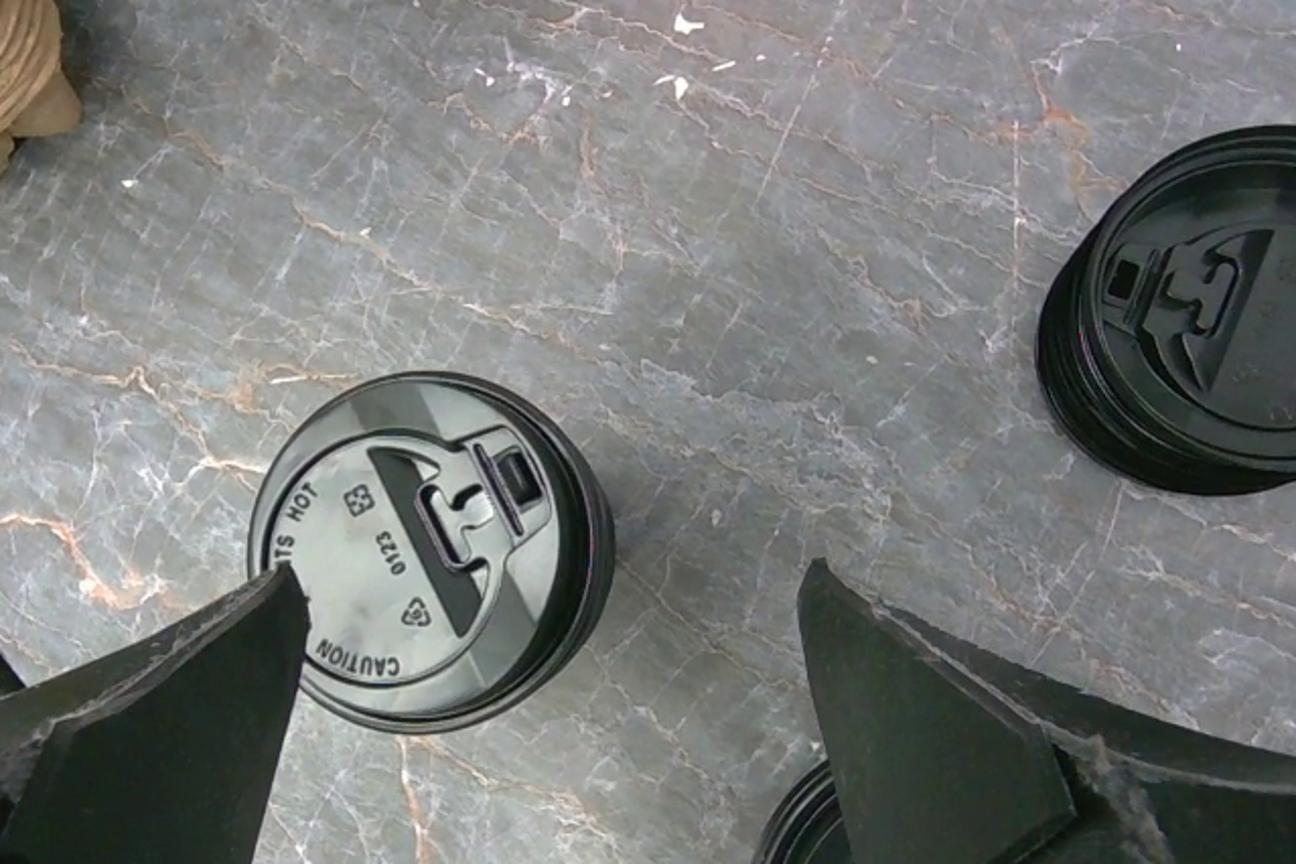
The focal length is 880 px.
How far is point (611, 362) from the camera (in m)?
0.31
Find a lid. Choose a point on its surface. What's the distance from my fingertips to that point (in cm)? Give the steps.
Where the fingertips would meet: pixel (550, 588), depth ≈ 15.0 cm
Lid: pixel (428, 508), depth ≈ 20.0 cm
Forward = object depth - fingertip depth = 20.0 - 15.0 = 5.0 cm
Right of the fingertips ≈ -2.8 cm
Down from the fingertips ≈ -1.3 cm
Straight-line distance = √(forward² + right² + down²) = √(5.0² + (-2.8)² + (-1.3)²) = 5.9 cm
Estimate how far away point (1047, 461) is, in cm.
28.2
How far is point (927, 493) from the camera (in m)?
0.29
